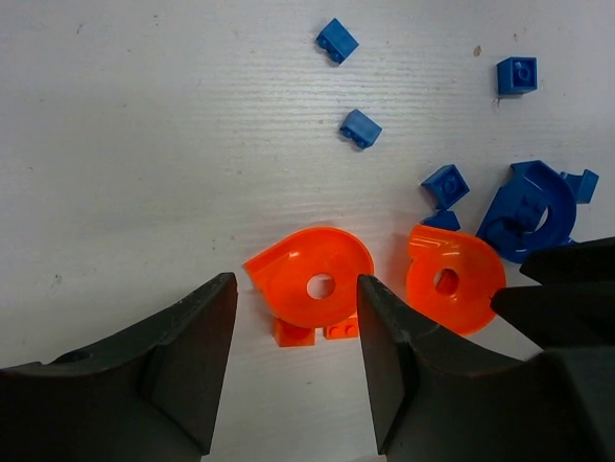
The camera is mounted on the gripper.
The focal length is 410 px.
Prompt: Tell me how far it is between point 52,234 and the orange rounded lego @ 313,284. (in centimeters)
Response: 10.9 cm

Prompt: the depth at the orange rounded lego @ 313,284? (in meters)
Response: 0.185 m

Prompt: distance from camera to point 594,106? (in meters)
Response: 0.222 m

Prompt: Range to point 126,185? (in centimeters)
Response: 16.8 cm

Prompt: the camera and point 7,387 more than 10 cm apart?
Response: no

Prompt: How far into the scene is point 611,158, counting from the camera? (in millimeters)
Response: 227 mm

